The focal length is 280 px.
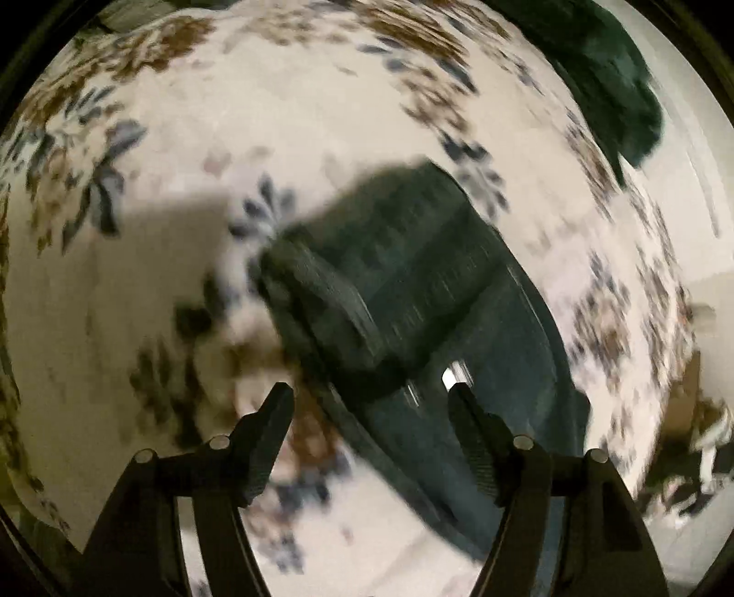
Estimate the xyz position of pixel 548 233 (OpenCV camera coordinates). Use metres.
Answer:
(0.206, -0.091, 0.274)

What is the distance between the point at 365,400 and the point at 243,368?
0.080 metres

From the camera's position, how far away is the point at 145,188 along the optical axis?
0.140m

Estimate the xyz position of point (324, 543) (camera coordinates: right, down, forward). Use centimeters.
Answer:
(-3.8, 18.4, 16.4)

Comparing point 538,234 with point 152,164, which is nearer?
point 152,164

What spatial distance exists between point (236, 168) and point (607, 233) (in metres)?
0.549

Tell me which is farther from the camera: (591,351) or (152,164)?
(591,351)

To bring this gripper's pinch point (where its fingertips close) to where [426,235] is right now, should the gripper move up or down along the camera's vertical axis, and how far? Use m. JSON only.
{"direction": "up", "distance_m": 0.085}

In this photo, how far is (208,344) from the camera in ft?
0.511

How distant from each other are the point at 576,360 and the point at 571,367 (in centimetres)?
1.4

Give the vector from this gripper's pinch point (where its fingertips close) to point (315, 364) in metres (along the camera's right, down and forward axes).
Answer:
(-0.035, -0.001, 0.043)

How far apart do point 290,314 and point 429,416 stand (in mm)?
112

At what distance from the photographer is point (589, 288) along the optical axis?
29.9cm

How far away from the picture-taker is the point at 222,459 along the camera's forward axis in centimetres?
6.1

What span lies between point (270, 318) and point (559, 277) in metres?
0.302

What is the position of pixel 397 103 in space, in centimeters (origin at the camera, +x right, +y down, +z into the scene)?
(2.5, -20.2, 21.8)

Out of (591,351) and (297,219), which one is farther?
(591,351)

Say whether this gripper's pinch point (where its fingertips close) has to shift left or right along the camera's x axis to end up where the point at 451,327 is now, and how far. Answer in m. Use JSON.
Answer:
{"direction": "right", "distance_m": 0.053}

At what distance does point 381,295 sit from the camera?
167 millimetres

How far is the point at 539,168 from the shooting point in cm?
29.0

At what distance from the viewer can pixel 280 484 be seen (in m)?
0.160

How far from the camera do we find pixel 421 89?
0.760 ft

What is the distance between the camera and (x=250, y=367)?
0.164 metres

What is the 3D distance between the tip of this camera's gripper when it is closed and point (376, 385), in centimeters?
4.0

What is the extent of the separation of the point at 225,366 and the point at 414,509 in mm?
182
